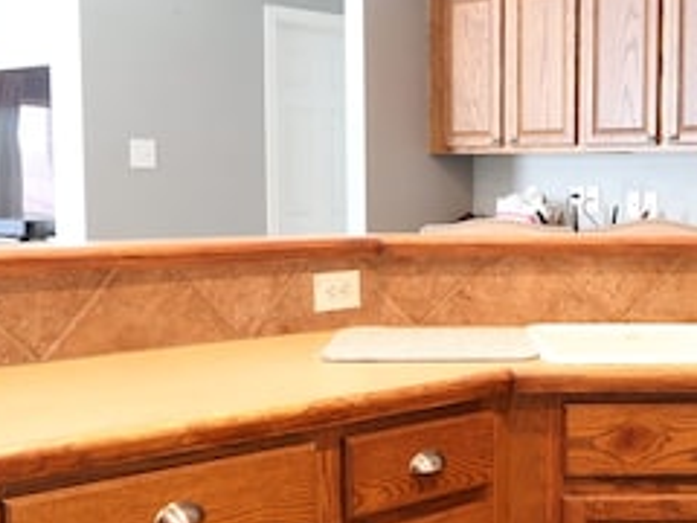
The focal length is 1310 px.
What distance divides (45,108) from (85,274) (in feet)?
17.0

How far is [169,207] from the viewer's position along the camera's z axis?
606 centimetres

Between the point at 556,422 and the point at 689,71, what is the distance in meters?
3.03

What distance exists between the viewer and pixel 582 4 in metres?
5.16

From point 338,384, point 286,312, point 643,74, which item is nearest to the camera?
point 338,384

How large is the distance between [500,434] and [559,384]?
4.7 inches

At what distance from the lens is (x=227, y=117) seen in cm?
621

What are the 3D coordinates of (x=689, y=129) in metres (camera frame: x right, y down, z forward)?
(1.26, -0.49, 4.77)

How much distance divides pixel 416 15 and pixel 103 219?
160 cm

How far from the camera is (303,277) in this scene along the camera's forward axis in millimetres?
2496

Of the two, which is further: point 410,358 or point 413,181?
point 413,181

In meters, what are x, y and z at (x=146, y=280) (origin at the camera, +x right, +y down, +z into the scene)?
(-0.34, 0.03, 2.29)

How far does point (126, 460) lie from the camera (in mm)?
1576

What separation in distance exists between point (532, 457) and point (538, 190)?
375 cm

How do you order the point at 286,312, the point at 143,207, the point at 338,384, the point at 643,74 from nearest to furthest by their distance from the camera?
the point at 338,384 → the point at 286,312 → the point at 643,74 → the point at 143,207

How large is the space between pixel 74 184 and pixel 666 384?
4.18m

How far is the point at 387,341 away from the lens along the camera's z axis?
2.31 metres

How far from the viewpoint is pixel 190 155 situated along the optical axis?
6.09 m

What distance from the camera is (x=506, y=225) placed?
328 cm

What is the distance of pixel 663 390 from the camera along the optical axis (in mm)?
2016

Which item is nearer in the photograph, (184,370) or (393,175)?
(184,370)

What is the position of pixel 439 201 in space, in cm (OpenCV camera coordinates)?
(41, -26, 579)
